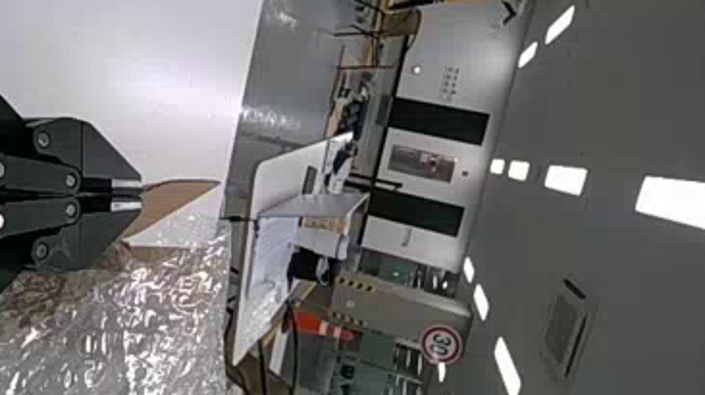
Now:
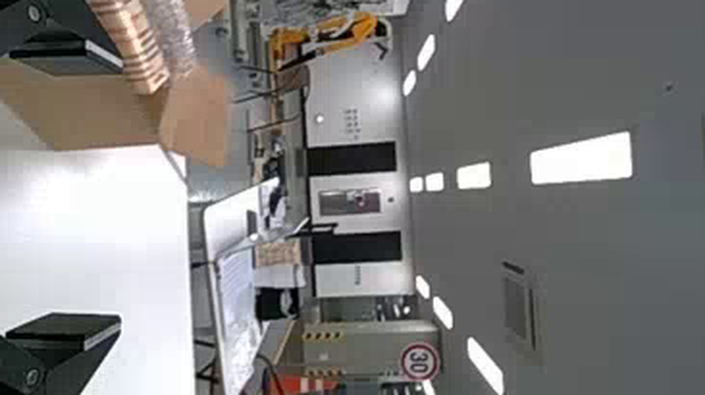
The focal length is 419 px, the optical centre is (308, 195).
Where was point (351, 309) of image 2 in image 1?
[390, 266]
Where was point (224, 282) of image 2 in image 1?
[261, 241]
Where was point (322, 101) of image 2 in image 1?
[425, 52]
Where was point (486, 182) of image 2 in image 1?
[577, 189]
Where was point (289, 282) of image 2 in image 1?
[331, 251]
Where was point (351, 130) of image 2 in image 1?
[446, 90]
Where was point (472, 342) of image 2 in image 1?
[502, 343]
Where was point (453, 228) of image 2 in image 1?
[522, 224]
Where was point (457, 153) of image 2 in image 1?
[556, 148]
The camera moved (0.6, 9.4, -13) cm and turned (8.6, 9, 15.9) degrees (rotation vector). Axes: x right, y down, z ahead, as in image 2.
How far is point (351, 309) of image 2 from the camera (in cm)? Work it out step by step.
In image 1: (390, 266)
Lens distortion: small
Corrected for the turn = (390, 266) rotated by (-8.6, -9, -15.9) degrees = (351, 313)
Disparity in y = 313 - 309 = 4 px, too small to triangulate
Estimated depth ~ 964.4 cm
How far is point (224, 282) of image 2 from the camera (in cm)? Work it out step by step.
In image 1: (261, 241)
Lens distortion: small
Corrected for the turn = (261, 241) rotated by (-8.6, -9, -15.9) degrees = (215, 329)
Disparity in y = 329 - 282 = 47 px
Pixels from centre = 329 - 195 = 134 px
Depth = (focal length * move down - pixels from centre * move ahead) / disparity = (419 * 9.4 - 134 * (-13)) / 47 = (3938.6 - (-1742)) / 47 = 5680.6 / 47 = 120.9 cm
